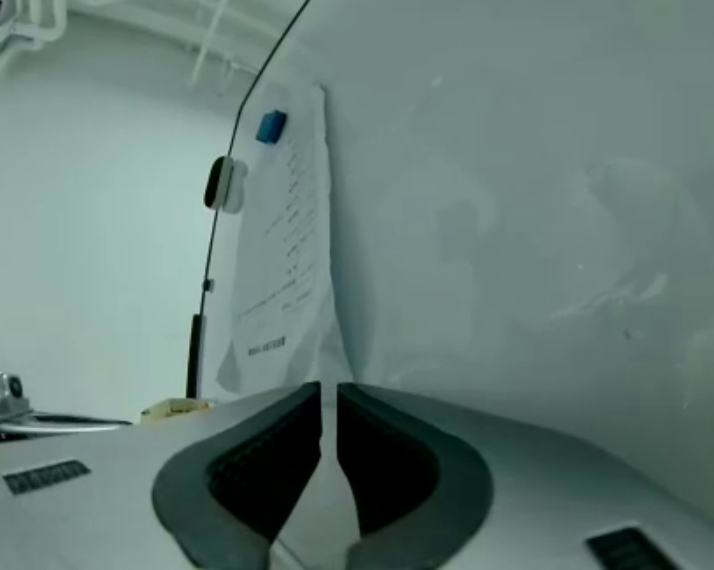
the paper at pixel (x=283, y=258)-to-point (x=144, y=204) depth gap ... 112 cm
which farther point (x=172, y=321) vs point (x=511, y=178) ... point (x=172, y=321)
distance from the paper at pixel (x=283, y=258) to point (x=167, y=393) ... 175 cm
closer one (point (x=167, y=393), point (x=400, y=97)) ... point (x=400, y=97)
